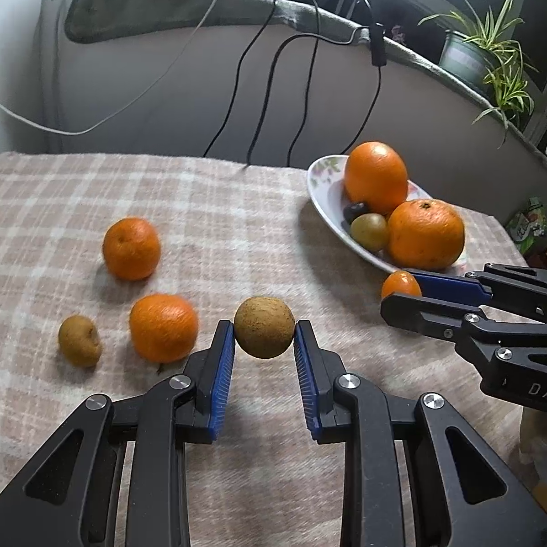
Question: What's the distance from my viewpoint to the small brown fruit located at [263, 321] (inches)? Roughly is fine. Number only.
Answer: 4

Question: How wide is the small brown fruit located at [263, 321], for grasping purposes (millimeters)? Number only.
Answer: 25

